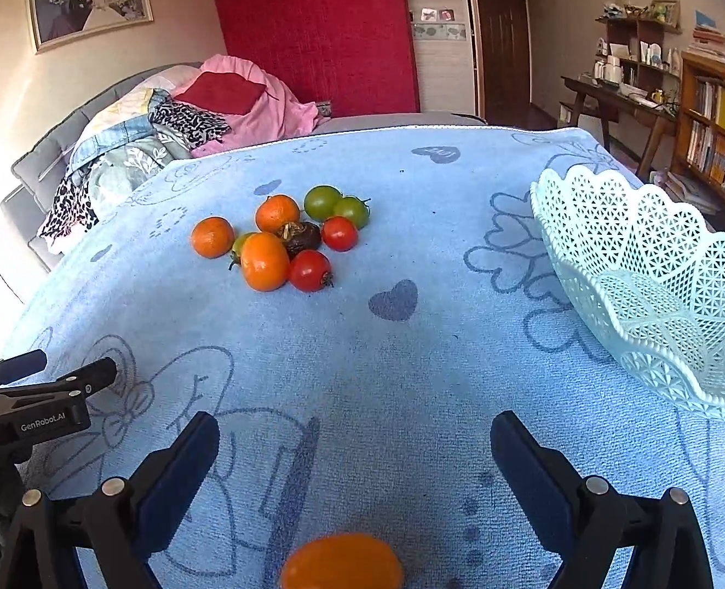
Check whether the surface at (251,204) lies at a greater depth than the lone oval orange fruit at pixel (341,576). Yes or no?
yes
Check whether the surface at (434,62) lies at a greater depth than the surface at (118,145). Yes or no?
yes
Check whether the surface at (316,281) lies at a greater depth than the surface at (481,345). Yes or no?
yes
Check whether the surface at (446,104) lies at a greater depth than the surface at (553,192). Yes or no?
yes
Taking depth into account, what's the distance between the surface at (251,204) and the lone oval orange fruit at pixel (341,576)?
35.5 cm
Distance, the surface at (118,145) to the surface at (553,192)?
131.4 cm
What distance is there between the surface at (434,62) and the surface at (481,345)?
341.0 cm
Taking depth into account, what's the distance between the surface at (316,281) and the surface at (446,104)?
337.8 cm
